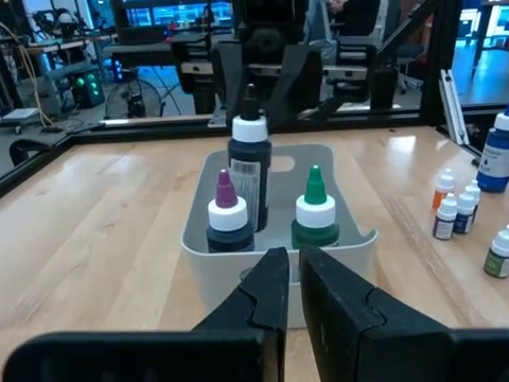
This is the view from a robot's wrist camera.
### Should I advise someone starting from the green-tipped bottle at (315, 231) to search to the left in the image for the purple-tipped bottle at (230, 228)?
yes

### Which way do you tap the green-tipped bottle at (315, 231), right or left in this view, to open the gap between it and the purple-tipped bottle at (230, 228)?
right

